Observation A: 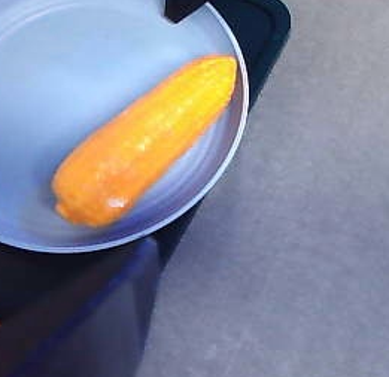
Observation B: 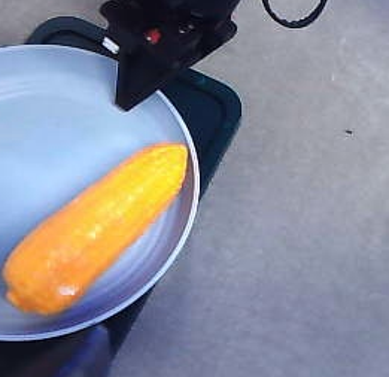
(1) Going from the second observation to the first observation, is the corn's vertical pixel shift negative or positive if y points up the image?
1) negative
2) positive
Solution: 2) positive
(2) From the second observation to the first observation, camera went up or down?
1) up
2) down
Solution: 2) down
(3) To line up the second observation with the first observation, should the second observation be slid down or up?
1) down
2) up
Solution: 2) up
